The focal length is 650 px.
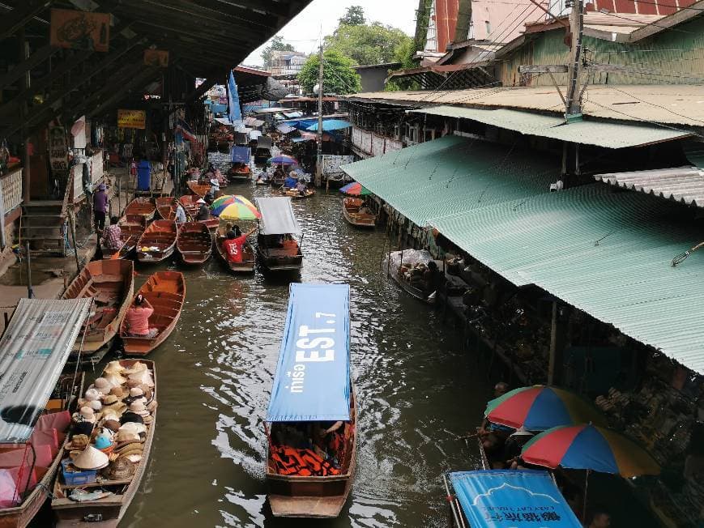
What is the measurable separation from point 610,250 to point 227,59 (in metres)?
19.1

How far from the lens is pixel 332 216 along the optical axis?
104 ft

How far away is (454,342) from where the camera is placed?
53.5 feet

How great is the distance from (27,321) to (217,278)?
401 inches

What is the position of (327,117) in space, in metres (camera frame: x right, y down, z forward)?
(-1.88, -11.34, 50.12)

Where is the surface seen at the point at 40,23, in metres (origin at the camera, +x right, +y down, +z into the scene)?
(-7.63, -5.91, 15.94)

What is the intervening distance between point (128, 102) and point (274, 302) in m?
16.7

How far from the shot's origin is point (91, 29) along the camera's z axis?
12223 mm

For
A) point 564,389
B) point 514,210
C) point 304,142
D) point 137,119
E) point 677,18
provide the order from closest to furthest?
1. point 564,389
2. point 514,210
3. point 677,18
4. point 137,119
5. point 304,142

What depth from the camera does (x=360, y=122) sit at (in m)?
39.4

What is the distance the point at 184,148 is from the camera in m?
37.9

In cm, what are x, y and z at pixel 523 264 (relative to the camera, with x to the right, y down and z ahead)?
(245, 1, 928)

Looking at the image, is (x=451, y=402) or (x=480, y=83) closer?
(x=451, y=402)

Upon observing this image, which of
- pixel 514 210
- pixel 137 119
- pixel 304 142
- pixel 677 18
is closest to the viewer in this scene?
pixel 514 210

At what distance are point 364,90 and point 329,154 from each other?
13418mm

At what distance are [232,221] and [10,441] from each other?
20354 millimetres

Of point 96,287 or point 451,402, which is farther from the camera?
point 96,287

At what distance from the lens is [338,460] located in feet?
33.1

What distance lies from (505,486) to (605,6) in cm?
2209

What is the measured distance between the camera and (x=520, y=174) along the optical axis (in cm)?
1459

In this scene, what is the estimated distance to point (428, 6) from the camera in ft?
139

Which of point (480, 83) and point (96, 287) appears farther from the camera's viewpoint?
point (480, 83)

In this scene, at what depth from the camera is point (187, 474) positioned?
10787 mm
